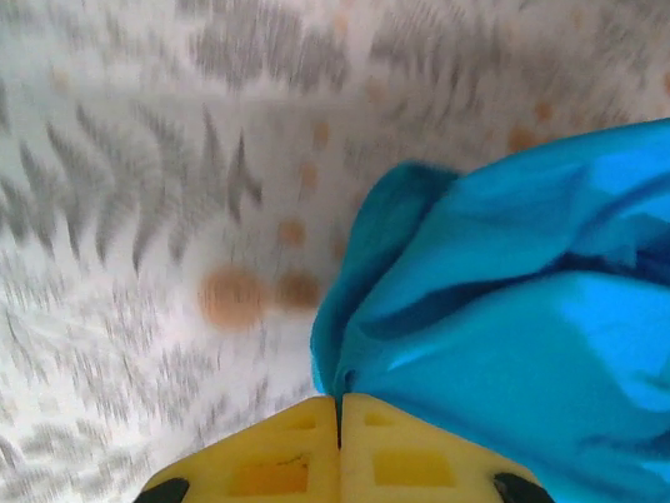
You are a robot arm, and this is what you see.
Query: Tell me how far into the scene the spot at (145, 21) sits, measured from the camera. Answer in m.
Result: Approximately 0.306 m
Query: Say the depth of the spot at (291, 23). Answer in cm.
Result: Approximately 35.4 cm
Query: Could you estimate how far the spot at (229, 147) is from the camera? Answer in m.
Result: Approximately 0.311 m
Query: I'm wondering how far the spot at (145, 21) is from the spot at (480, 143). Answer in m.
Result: Approximately 0.269 m
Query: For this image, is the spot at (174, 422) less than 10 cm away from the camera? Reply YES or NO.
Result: NO
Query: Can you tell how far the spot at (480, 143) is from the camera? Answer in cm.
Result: Approximately 40.6 cm
